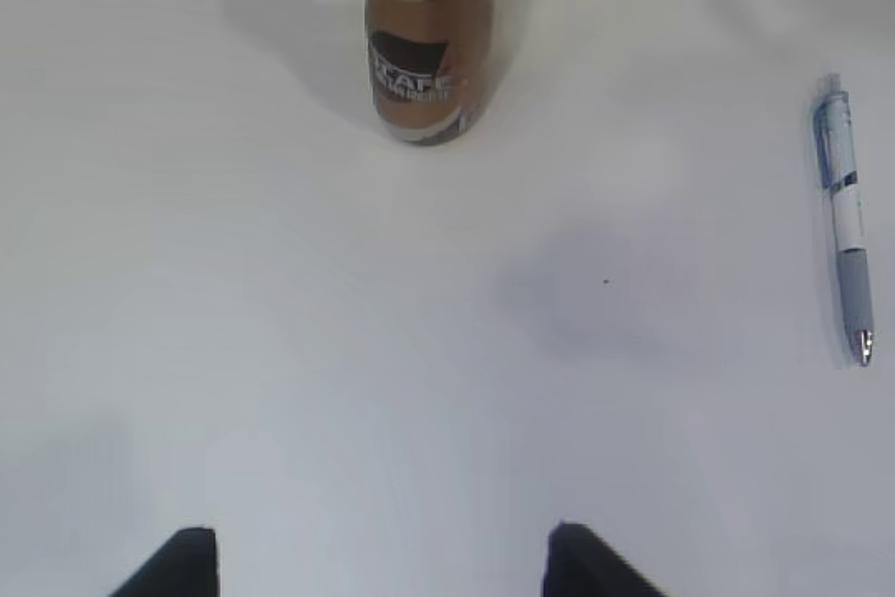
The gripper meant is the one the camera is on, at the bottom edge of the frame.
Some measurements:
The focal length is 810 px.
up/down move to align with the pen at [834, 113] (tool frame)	up: 5 centimeters
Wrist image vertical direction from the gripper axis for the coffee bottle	up
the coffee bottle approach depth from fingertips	27 centimeters
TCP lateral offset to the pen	right: 23 centimeters
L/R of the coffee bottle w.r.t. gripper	right
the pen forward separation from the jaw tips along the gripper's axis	32 centimeters
